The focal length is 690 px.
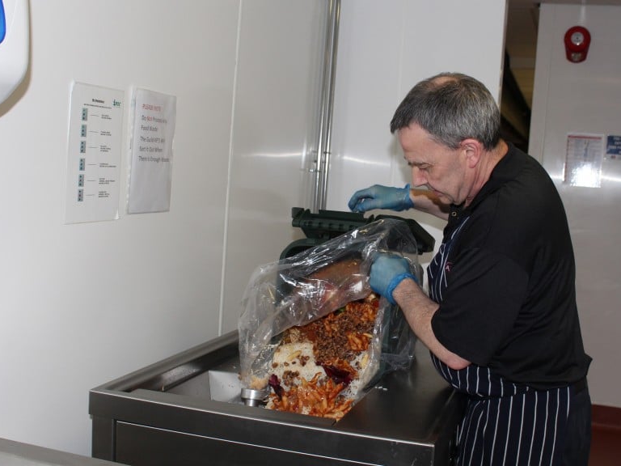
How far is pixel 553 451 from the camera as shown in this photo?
155cm

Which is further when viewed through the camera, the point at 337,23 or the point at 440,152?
the point at 337,23

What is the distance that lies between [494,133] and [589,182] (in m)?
2.97

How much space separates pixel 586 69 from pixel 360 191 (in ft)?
8.64

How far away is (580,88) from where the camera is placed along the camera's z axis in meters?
4.10

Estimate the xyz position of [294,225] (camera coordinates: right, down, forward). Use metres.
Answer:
(-0.04, -0.02, 1.82)

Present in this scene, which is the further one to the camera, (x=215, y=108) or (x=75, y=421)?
(x=215, y=108)

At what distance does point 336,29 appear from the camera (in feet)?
8.09

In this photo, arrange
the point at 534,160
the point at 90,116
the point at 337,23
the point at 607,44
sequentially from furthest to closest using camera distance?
the point at 607,44
the point at 337,23
the point at 534,160
the point at 90,116

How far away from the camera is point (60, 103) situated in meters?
1.20

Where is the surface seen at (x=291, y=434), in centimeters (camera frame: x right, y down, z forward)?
(-3, 34, 117)

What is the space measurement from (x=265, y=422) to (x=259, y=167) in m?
1.00

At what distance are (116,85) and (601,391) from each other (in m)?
3.78

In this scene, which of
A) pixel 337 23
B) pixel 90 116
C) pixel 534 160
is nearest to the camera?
pixel 90 116

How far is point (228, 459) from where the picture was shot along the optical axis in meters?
1.22

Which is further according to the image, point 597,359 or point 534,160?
point 597,359

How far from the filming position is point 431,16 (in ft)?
7.86

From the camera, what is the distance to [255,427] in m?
1.19

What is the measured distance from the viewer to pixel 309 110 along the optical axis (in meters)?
2.40

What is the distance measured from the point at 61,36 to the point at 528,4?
356 centimetres

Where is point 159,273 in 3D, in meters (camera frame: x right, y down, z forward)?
(-0.34, 0.09, 1.56)

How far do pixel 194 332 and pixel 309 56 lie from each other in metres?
1.08

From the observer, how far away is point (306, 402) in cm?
143
